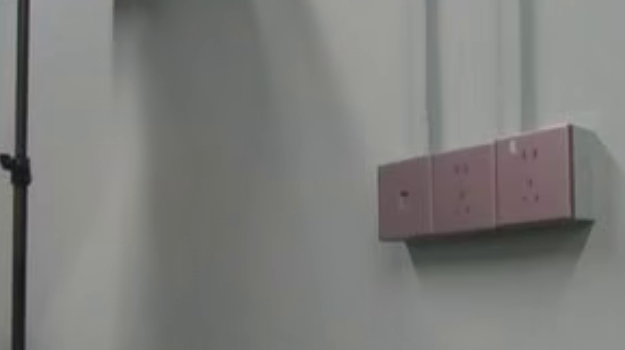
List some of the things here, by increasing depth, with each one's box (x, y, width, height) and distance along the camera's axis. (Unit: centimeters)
- pink wall socket: [495, 125, 102, 102]; 78.2 cm
- pink wall socket: [433, 143, 62, 92]; 85.8 cm
- pink wall socket: [376, 156, 57, 86]; 92.6 cm

